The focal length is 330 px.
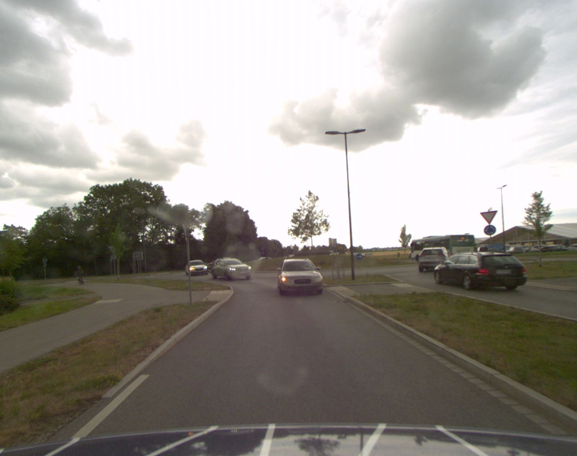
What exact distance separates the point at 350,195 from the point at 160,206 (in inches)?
1754

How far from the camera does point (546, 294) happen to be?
11870 millimetres

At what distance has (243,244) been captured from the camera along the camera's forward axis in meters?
74.8

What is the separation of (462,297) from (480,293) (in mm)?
1554

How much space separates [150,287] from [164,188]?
42.5 metres

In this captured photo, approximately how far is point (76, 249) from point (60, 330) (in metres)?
57.4

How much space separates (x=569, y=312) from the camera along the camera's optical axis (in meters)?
8.51

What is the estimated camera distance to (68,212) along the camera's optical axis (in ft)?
226

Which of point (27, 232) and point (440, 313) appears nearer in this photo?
point (440, 313)

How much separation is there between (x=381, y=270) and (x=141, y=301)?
1966 centimetres

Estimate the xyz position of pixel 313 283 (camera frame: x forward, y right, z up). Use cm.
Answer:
(1299, 97, -224)

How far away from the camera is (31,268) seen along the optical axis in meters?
56.6

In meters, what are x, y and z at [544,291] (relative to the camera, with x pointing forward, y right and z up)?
(12.46, 9.48, -2.41)

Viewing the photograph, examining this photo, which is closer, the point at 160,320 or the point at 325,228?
the point at 160,320

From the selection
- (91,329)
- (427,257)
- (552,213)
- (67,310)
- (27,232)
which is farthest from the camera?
(27,232)

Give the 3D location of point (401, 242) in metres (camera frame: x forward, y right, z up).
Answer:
(53.89, 18.08, -2.49)

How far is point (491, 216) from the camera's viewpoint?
1871 cm

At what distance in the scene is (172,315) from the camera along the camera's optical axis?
9.22 meters

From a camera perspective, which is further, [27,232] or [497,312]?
[27,232]

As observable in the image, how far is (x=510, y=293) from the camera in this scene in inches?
491

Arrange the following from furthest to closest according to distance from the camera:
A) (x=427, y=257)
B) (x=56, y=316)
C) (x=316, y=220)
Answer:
(x=316, y=220) → (x=427, y=257) → (x=56, y=316)

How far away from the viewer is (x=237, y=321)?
8.37 metres

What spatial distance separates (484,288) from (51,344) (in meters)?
13.1
